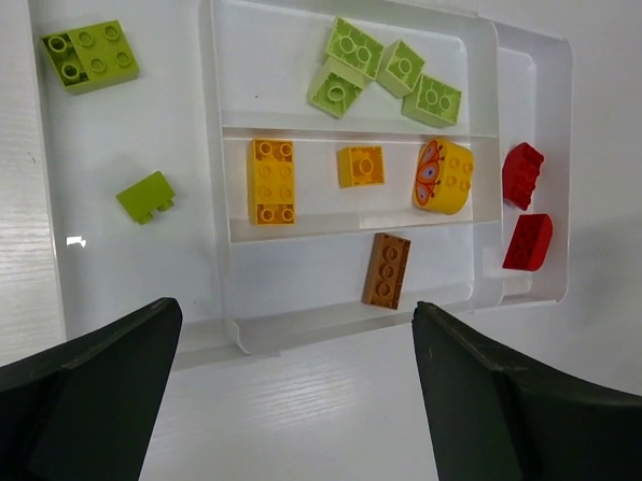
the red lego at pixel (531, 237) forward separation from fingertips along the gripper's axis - 21.9cm.
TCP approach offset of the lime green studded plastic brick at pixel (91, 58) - 17.5cm.
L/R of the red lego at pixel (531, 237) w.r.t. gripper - Right.
